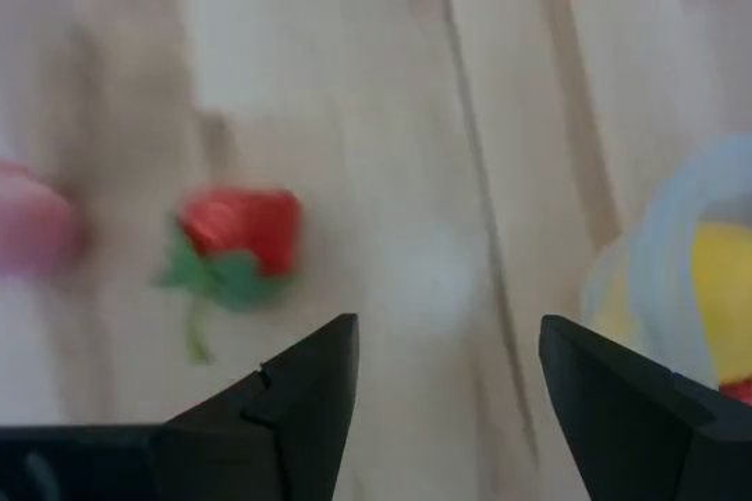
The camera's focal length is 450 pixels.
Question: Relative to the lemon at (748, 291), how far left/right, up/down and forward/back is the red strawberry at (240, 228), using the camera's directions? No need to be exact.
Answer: left by 13 centimetres, then up by 2 centimetres, then forward by 0 centimetres

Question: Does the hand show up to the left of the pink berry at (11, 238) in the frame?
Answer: nope

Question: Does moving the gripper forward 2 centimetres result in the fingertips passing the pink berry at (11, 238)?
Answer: yep

